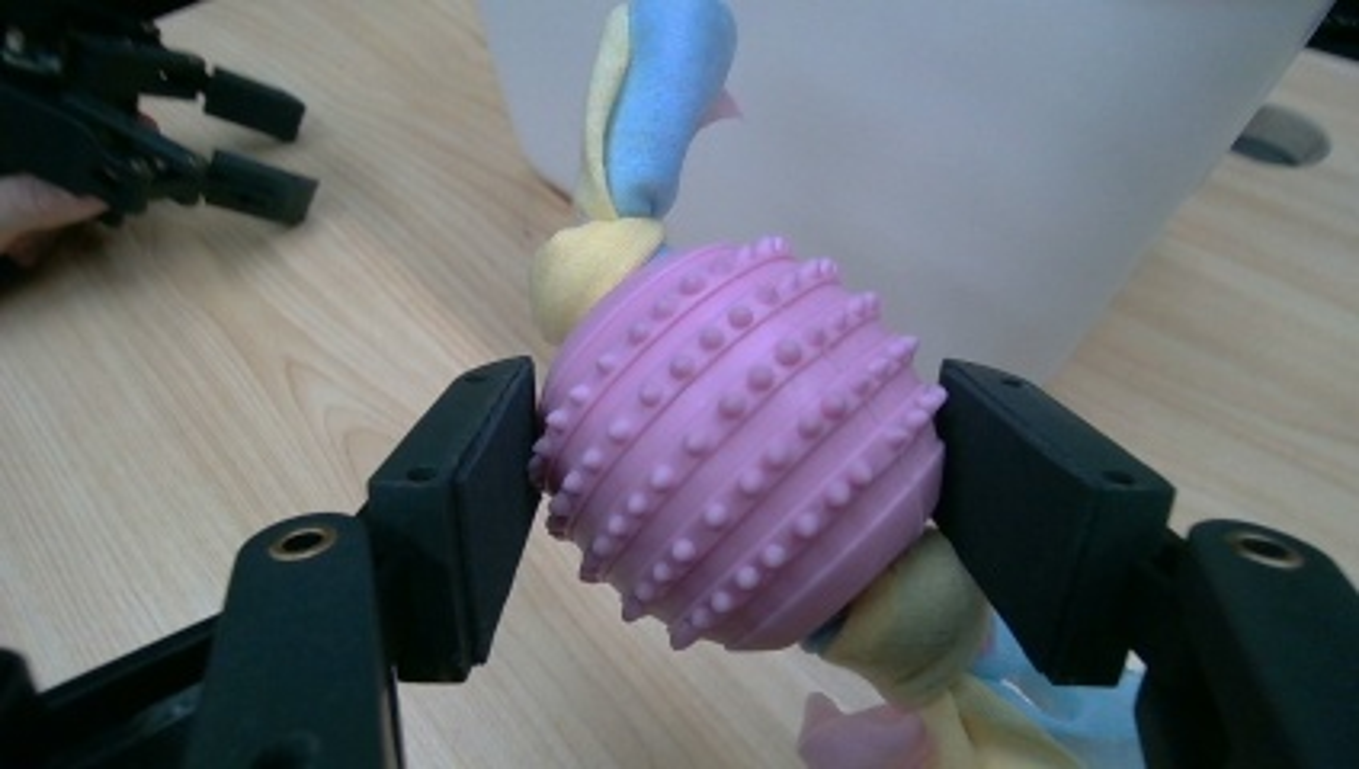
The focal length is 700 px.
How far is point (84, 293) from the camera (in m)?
0.30
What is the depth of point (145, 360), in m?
0.27
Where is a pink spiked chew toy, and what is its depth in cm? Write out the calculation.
Pixel: (738, 453)
Edge pixels: (604, 303), (866, 584)
Apparent size = √((866 - 604)² + (584 - 303)²) = 384 px
Actual size ≈ 4.7 cm
Depth = focal length · actual size / apparent size = 700 · 4.7 / 384 = 8.6 cm
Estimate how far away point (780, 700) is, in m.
0.19
